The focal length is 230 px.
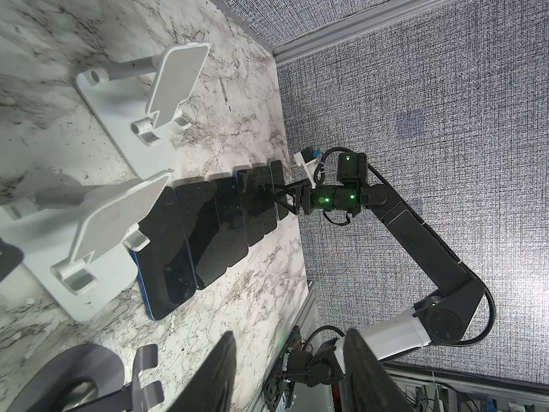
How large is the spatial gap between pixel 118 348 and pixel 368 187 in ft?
1.587

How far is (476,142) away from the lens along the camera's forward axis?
0.571 metres

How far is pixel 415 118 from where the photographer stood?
2.031 feet

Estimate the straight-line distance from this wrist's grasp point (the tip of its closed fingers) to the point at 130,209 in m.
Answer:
0.140

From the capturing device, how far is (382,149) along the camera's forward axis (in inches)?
26.33

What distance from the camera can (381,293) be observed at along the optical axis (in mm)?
745

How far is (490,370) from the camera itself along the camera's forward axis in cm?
64.2

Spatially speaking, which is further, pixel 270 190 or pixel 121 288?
pixel 270 190

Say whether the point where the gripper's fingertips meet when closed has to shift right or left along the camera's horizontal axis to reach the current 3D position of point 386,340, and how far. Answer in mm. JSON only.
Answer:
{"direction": "right", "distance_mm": 218}

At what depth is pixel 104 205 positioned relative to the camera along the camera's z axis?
0.136 m

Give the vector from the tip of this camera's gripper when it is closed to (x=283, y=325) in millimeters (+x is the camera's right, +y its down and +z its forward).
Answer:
(20, 238, 497)

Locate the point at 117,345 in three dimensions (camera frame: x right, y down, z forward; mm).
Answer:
(-162, 136, 247)

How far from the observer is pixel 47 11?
0.227 metres

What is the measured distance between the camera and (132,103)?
0.280m

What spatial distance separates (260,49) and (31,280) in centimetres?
61.1

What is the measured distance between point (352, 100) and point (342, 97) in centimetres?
3.1

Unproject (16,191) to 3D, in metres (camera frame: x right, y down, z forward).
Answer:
(-0.203, -0.010, 0.197)

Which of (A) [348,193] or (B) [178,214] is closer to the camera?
(B) [178,214]

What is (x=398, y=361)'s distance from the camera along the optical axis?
0.752 metres

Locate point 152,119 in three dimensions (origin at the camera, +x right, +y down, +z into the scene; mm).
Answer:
(-125, -83, 249)

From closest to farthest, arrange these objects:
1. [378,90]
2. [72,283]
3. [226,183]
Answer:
[72,283] → [226,183] → [378,90]

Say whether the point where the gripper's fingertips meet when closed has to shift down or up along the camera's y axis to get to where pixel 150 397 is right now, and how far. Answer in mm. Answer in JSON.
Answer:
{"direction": "down", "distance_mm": 119}

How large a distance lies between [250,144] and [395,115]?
42.9 centimetres

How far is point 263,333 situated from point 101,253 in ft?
1.304

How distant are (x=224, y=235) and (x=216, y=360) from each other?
33.7 cm

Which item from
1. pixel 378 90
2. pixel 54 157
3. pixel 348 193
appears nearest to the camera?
pixel 54 157

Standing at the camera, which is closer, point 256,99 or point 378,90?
point 256,99
